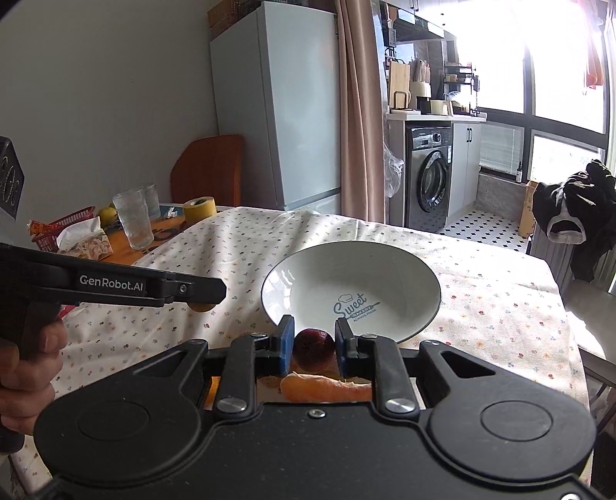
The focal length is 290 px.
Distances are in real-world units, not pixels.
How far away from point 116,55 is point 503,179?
9.767 feet

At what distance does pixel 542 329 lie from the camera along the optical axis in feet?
0.857

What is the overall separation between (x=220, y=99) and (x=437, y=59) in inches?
87.35

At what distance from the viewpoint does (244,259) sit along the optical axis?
1.553 feet

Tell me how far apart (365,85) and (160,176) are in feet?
3.546

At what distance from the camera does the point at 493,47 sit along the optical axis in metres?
1.747

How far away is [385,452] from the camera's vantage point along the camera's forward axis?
0.043 m

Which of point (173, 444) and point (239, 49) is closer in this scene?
point (173, 444)

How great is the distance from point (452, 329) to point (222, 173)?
1.120 metres

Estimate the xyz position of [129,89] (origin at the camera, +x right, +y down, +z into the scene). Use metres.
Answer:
(-0.877, -0.773, 0.966)

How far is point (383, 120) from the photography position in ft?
4.203

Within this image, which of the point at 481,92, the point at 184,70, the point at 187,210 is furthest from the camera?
the point at 481,92

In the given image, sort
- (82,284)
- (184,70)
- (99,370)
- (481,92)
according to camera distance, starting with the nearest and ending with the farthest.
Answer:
(82,284)
(99,370)
(184,70)
(481,92)

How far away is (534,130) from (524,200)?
70.3 cm

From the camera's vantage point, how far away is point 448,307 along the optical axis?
326mm

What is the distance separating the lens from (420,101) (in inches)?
70.49

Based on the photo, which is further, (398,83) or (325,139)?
(398,83)

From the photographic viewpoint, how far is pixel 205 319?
1.063 feet

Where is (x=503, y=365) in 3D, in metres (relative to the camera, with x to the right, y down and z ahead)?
(0.192, 0.115, 0.233)

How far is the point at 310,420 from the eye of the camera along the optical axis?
0.175 feet

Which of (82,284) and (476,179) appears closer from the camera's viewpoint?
(82,284)

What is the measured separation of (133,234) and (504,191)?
9.029 ft

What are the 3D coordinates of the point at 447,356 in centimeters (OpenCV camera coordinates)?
(4.2, 3.2, 8.0)
